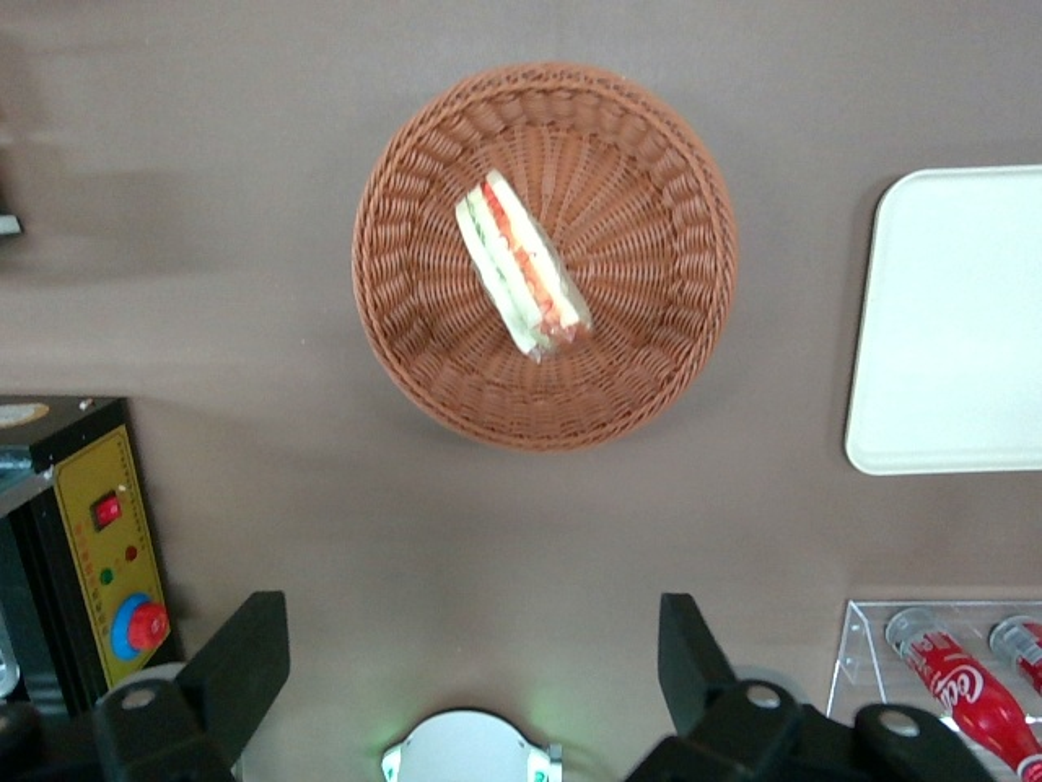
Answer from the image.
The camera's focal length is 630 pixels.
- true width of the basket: 0.291 meters
